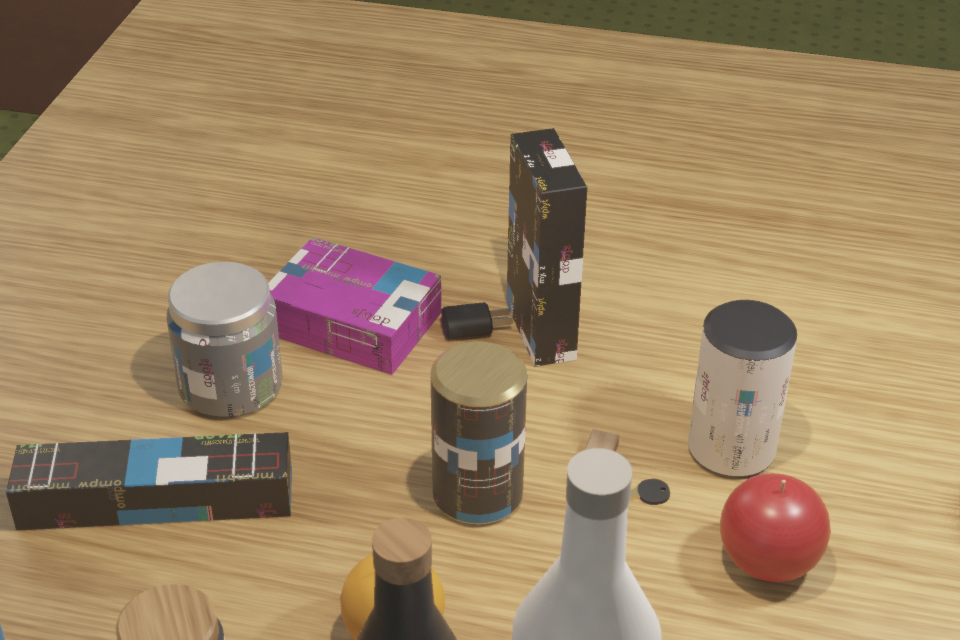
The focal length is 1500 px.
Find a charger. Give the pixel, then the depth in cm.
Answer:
(471, 320), 122.5 cm

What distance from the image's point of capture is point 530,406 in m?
1.173

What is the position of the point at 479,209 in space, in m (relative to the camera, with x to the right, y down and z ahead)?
(0.000, -0.101, 1.380)

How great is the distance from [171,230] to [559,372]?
1.282 ft

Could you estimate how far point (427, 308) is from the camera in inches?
48.39

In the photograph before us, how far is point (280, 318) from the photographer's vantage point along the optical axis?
3.998ft

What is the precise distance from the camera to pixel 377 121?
1.496m

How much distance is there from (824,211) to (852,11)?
2076 millimetres

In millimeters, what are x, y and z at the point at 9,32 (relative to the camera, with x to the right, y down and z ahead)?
(-889, -543, 2841)

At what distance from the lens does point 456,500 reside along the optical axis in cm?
106.0

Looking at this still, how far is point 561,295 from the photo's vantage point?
1169 mm

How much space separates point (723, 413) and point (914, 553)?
0.165 meters

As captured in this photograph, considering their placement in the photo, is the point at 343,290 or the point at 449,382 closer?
the point at 449,382

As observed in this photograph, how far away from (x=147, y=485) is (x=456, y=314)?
0.304 m

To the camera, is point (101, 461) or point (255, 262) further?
point (255, 262)

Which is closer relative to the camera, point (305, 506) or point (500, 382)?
point (500, 382)

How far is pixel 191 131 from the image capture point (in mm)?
1480

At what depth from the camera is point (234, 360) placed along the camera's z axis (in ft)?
3.675
